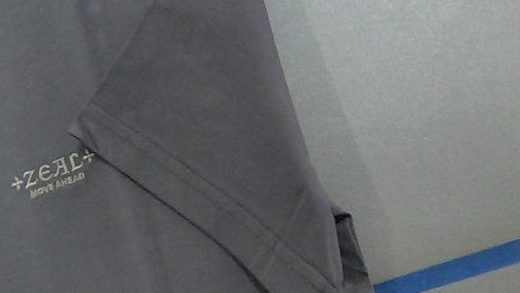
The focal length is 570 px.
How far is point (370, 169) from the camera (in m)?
0.277
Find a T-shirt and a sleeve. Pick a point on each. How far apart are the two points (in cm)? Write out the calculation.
T-shirt: pixel (108, 271), depth: about 30.3 cm
Sleeve: pixel (189, 113), depth: about 30.5 cm
Gap in the image plane: about 9.5 cm
Depth gap = 30.5 - 30.3 = 0.2 cm
Straight-line distance = sqrt(gap in the image plane^2 + depth gap^2) = sqrt(9.5^2 + 0.2^2) = 9.5 cm
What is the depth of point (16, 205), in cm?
32.3
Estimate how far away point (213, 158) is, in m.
0.298
